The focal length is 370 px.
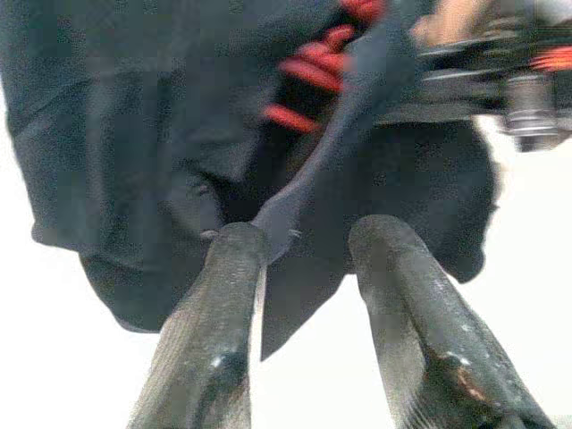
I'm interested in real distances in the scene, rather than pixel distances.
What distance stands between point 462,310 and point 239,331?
3.6 cm

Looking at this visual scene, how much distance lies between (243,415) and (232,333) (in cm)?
1.6

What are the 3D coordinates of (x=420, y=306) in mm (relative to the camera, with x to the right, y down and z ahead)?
(22, 15, 60)

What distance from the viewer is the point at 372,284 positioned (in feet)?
0.26

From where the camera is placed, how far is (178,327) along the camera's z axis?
57 millimetres

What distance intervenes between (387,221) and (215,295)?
0.05m

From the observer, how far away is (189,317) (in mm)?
58

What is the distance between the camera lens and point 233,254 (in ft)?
0.24

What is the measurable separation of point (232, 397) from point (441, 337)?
33 mm

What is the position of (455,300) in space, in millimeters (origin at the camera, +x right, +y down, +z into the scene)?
(28, 14, 61)

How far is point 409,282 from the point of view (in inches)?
2.56

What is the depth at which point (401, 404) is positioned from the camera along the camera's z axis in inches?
2.43

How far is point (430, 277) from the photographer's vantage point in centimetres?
6.5

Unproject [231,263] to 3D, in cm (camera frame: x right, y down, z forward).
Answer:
(-1.1, 0.9, 7.0)

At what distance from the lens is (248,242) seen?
0.08m

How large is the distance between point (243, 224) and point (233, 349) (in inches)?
1.65

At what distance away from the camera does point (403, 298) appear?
2.53 inches
